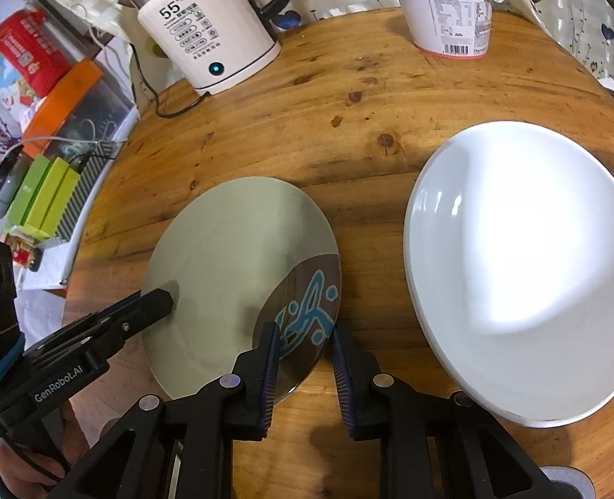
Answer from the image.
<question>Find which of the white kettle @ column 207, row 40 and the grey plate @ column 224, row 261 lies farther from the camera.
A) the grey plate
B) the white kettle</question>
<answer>B)</answer>
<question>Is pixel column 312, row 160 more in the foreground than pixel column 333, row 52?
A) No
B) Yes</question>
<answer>B)</answer>
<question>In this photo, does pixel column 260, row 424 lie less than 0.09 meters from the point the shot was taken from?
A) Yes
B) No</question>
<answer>A)</answer>
